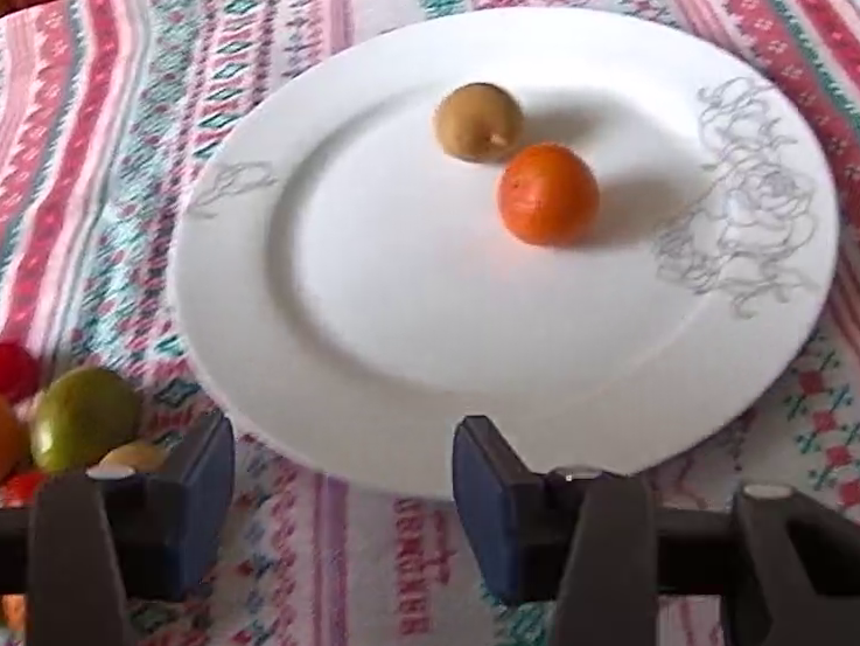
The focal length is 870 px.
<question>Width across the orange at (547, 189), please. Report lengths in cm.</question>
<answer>2.9</answer>
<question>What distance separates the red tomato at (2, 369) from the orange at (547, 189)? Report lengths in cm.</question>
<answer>17.7</answer>
